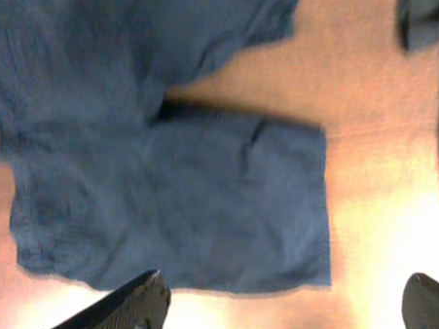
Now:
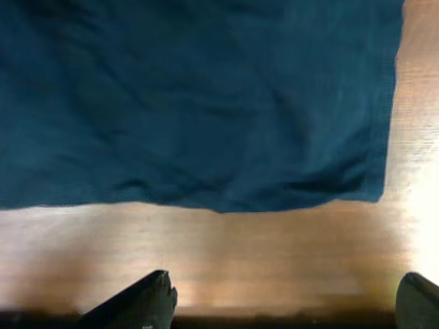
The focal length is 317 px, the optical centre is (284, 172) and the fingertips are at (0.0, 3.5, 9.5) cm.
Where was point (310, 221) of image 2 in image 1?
[291, 307]
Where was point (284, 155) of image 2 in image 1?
[273, 255]
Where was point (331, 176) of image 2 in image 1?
[300, 269]
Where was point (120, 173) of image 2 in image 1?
[177, 267]
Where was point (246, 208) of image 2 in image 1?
[252, 293]
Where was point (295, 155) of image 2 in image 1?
[278, 256]
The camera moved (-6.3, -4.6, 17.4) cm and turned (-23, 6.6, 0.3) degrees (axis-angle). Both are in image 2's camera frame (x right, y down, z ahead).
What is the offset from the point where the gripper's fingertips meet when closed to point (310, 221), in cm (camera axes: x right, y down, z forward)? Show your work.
Match in image 1: (291, 307)
Lens distortion: small
Without the rotation = (291, 307) rotated by (23, -6.6, -0.3) degrees = (255, 173)
Parallax in x = 255 − 310 = -55 px
Pixels from centre = 255 − 284 = -29 px
Depth = (focal length × move right − pixels from centre × move ahead) ÷ parallax = (317 × (-6.3) − (-29) × 17.4) ÷ (-55) = (-1997.1 − (-504.6)) ÷ (-55) = -1492.5 ÷ (-55) = 27.1 cm
Right of the camera = (x − centre x) × depth ÷ focal length = (310 − 284) × 27.1 ÷ 317 = 2.2 cm
Down from the camera = (y − centre y) × depth ÷ focal length = (221 − 172) × 27.1 ÷ 317 = 4.2 cm
Offset = (right, down, depth) − fingertips = (2.2, 4.2, 27.1) − (0.0, 3.5, 9.5) = (2.2, 0.7, 17.6) cm
Between the fingers? no
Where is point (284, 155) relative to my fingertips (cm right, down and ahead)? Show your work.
Match in image 1: (273, 255)
Lens distortion: small
Without the rotation = (273, 255) rotated by (23, -6.6, -0.3) degrees = (236, 126)
Parallax in x = 236 − 284 = -48 px
Pixels from centre = 236 − 284 = -48 px
Depth = (focal length × move right − pixels from centre × move ahead) ÷ parallax = (317 × (-6.3) − (-48) × 17.4) ÷ (-48) = (-1997.1 − (-835.2)) ÷ (-48) = -1161.9 ÷ (-48) = 24.2 cm
Right of the camera = (x − centre x) × depth ÷ focal length = (284 − 284) × 24.2 ÷ 317 = 0.0 cm
Down from the camera = (y − centre y) × depth ÷ focal length = (155 − 172) × 24.2 ÷ 317 = -1.3 cm
Offset = (right, down, depth) − fingertips = (0.0, -1.3, 24.2) − (0.0, 3.5, 9.5) = (0.0, -4.8, 14.7) cm
Between the fingers? no
